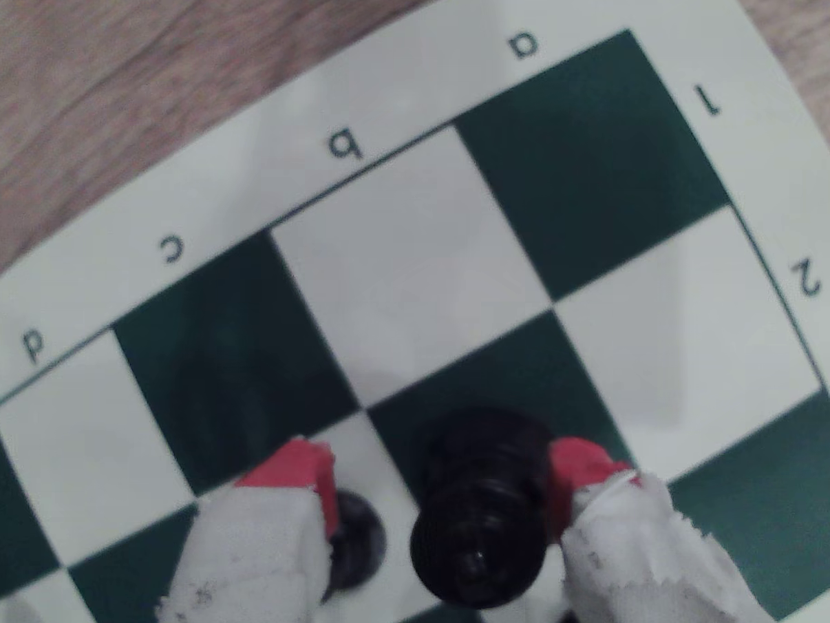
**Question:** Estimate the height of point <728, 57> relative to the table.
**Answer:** About 0.0 centimeters

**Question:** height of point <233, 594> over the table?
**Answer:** About 5.9 centimeters

